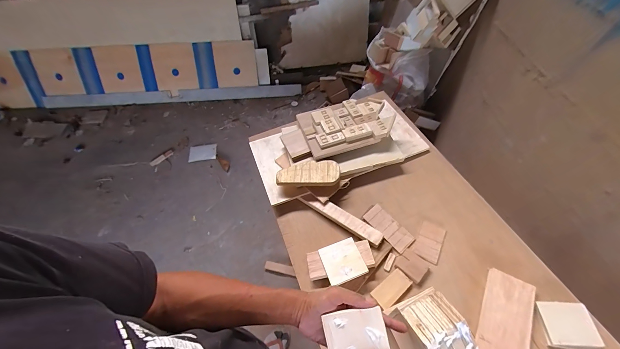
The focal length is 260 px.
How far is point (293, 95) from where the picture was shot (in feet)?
7.157

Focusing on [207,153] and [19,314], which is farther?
[207,153]

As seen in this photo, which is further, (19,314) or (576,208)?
(576,208)

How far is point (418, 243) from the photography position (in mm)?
638

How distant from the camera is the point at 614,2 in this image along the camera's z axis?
2.191 ft

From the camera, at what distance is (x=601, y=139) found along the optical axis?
68.3 centimetres

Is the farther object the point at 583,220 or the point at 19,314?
the point at 583,220

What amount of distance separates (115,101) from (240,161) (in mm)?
1156

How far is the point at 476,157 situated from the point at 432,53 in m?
0.581

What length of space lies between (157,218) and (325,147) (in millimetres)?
1340

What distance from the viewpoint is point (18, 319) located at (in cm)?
17.6

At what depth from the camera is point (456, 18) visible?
119.1 centimetres

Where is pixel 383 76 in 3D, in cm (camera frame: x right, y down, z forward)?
(38.9, -51.7, 138.3)

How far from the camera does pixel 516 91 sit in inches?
38.01

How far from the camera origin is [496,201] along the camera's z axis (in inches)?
40.03

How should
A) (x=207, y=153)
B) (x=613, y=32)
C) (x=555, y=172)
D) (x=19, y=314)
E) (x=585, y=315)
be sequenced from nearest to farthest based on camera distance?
(x=19, y=314) < (x=585, y=315) < (x=613, y=32) < (x=555, y=172) < (x=207, y=153)

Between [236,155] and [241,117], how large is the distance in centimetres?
38.8

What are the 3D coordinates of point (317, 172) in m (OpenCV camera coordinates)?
(0.021, -0.005, 0.708)

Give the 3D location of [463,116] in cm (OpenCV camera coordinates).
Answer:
(74.3, -27.9, 127.1)

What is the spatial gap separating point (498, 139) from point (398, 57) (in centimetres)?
57.2

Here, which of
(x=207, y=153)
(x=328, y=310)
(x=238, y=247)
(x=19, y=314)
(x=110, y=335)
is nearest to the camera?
(x=19, y=314)

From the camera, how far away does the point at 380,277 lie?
1.977ft

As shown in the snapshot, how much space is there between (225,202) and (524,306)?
4.819 ft
